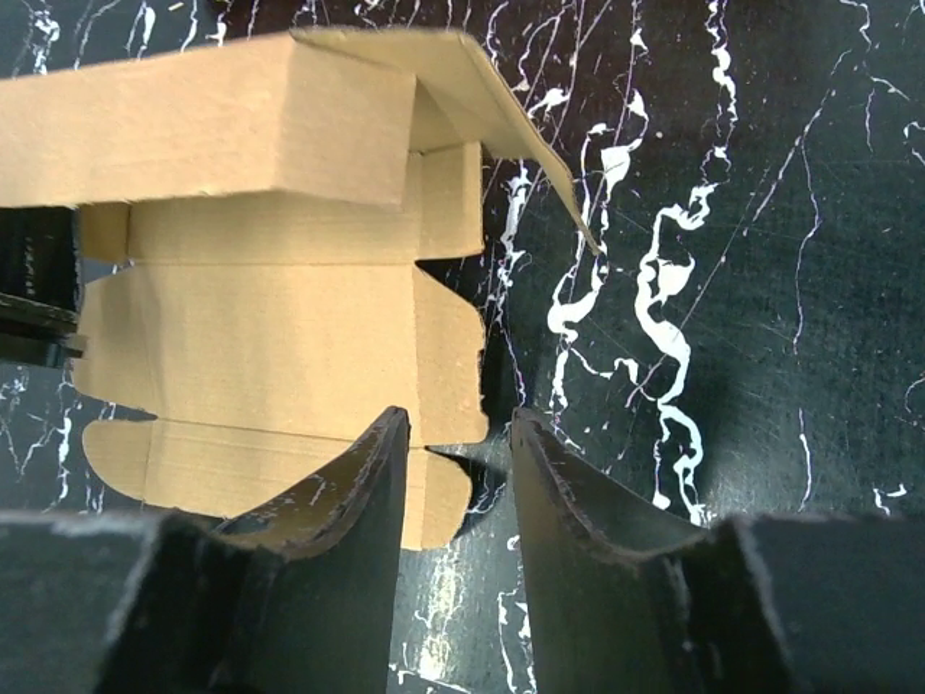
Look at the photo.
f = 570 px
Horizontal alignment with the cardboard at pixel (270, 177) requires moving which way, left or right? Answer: left
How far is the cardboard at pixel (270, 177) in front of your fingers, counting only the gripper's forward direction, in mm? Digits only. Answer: 64
